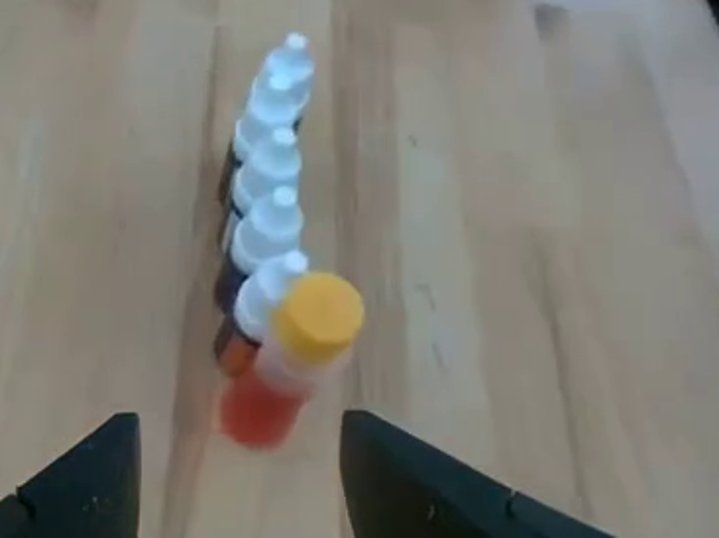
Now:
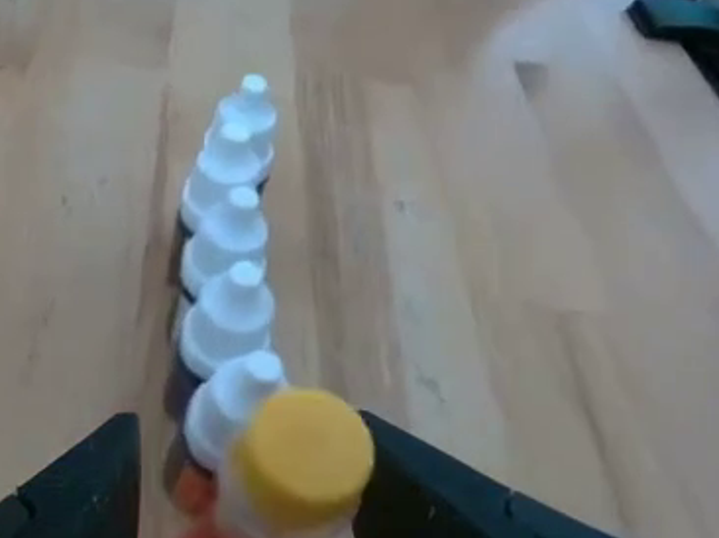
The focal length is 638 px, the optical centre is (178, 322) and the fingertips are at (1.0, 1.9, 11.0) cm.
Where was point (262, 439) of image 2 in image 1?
[293, 305]
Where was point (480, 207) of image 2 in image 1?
[482, 142]
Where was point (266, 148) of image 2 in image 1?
[303, 93]
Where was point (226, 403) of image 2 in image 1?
[267, 288]
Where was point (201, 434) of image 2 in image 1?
[247, 312]
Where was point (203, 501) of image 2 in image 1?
[245, 362]
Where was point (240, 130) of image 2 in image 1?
[284, 80]
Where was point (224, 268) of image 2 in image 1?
[268, 191]
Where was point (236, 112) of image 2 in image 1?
[282, 65]
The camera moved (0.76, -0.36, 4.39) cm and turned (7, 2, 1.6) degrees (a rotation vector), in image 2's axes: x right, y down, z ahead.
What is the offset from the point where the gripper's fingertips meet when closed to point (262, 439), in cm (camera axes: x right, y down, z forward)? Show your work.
Match in image 1: (293, 305)
Lens distortion: small
Without the rotation = (293, 305) rotated by (-7, -2, -1.6) degrees = (271, 380)
Disparity in y = 380 − 439 = -59 px
Pixels from centre = 380 − 322 = 58 px
Depth = (focal length × move down − pixels from centre × move ahead) / disparity = (638 × (-0.36) − 58 × 4.39) / (-59) = (-229.68 − 254.62) / (-59) = -484.3 / (-59) = 8.2 cm
Right of the camera = (x − centre x) × depth / focal length = (262 − 178) × 8.2 / 638 = 1.1 cm
Down from the camera = (y − centre y) × depth / focal length = (439 − 322) × 8.2 / 638 = 1.5 cm
Offset = (right, down, depth) − fingertips = (1.1, 1.5, 8.2) − (1.0, 1.9, 11.0) = (0.1, -0.4, -2.8) cm
Would closing now pinch that exact spot? maybe
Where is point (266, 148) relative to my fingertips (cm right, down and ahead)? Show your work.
Match in image 1: (303, 93)
Lens distortion: small
Without the rotation = (303, 93) rotated by (-7, -2, -1.6) degrees = (271, 176)
Disparity in y = 176 − 148 = 28 px
Pixels from centre = 176 − 322 = -146 px
Depth = (focal length × move down − pixels from centre × move ahead) / disparity = (638 × (-0.36) − (-146) × 4.39) / 28 = (-229.68 − (-640.94)) / 28 = 411.26 / 28 = 14.7 cm
Right of the camera = (x − centre x) × depth / focal length = (266 − 178) × 14.7 / 638 = 2.0 cm
Down from the camera = (y − centre y) × depth / focal length = (148 − 322) × 14.7 / 638 = -4.0 cm
Offset = (right, down, depth) − fingertips = (2.0, -4.0, 14.7) − (1.0, 1.9, 11.0) = (1.0, -5.9, 3.7) cm
Would closing now pinch that exact spot? no
